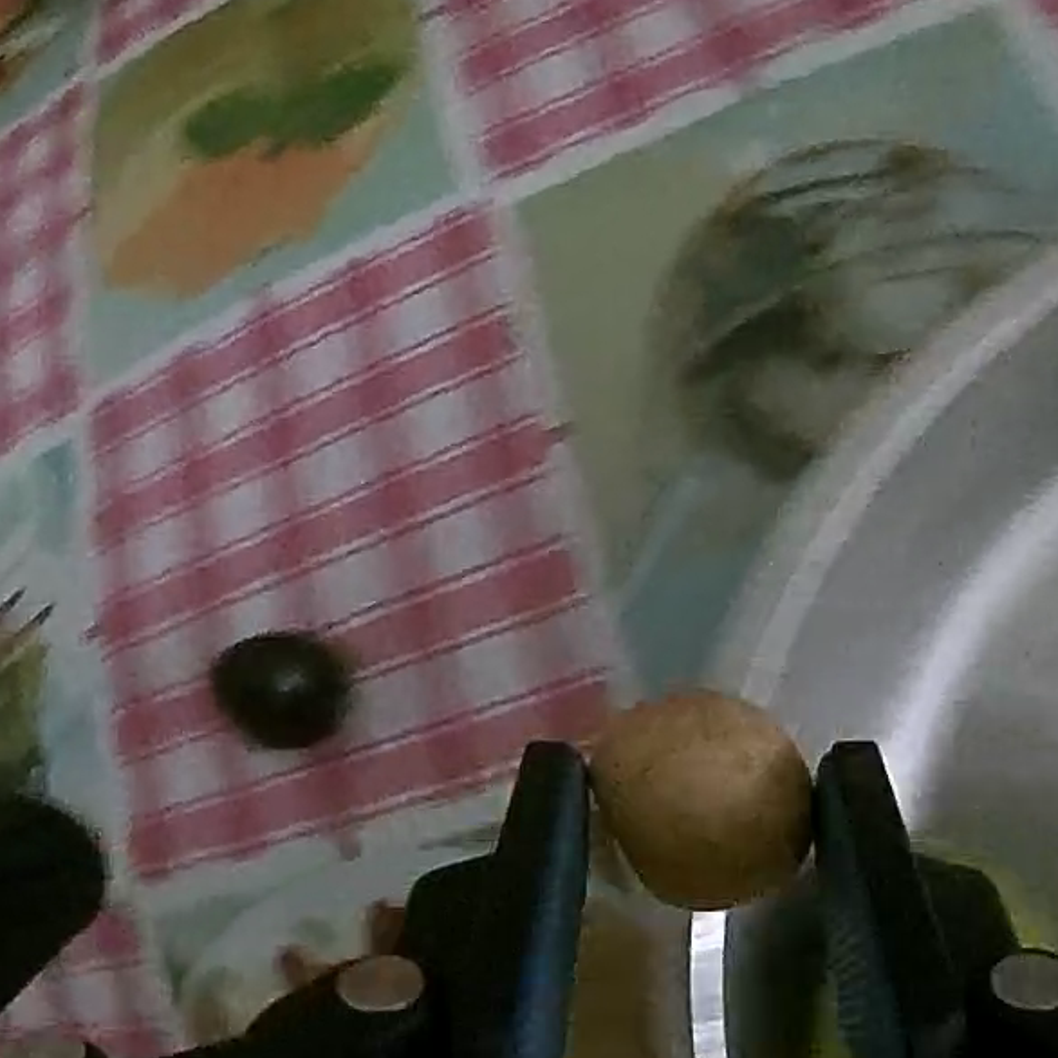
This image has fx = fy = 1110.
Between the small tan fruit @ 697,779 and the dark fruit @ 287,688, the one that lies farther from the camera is the dark fruit.
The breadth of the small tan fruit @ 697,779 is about 1in.
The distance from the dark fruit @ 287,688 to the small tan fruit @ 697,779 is 4in.
